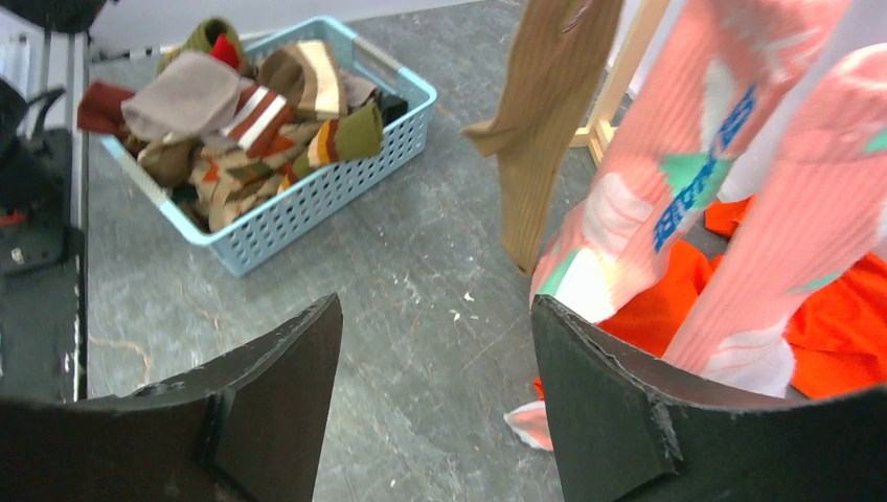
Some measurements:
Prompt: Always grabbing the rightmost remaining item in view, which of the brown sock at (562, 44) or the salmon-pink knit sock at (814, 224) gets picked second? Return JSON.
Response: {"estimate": "the brown sock"}

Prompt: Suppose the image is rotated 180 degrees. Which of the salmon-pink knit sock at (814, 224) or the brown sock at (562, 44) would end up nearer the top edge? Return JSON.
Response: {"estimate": "the salmon-pink knit sock"}

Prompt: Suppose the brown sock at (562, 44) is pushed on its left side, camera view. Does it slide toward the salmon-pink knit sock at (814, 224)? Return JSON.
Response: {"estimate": "yes"}

